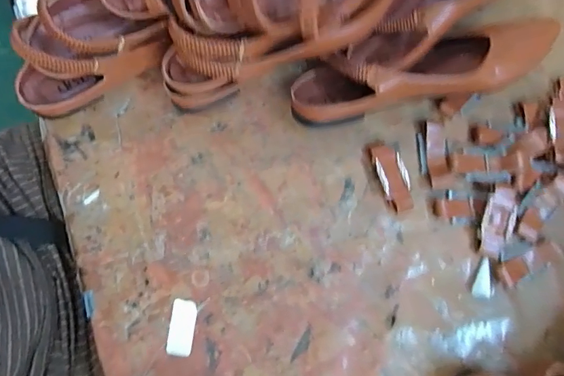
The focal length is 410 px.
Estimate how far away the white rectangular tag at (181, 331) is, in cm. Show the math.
Edge pixels: (186, 299), (177, 357)
Actual size ~ 4.9 cm
Apparent size = sqrt((186 - 177)**2 + (357 - 299)**2) = 59 px
Distance from the camera = focal length * actual size / apparent size = 410 * 4.9 / 59 = 34.1 cm
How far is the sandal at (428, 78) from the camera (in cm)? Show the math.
Edge pixels: (289, 93), (556, 40)
Actual size ~ 24.8 cm
Apparent size = sqrt((556 - 289)**2 + (93 - 40)**2) = 272 px
Distance from the camera = focal length * actual size / apparent size = 410 * 24.8 / 272 = 37.4 cm
